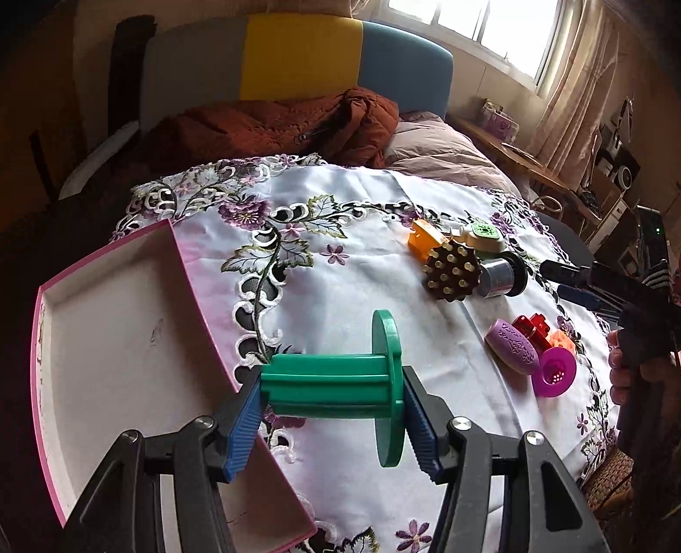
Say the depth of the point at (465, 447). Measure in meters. Roughly 0.058 meters.
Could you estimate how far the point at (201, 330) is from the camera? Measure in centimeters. The camera is 19.2 centimeters from the point at (201, 330).
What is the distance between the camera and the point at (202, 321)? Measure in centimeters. Somewhere near 17.0 centimeters.
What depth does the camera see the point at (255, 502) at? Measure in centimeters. That's 11.8 centimeters.
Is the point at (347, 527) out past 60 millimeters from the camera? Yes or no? yes
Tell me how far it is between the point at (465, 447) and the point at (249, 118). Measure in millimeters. About 775 millimeters.
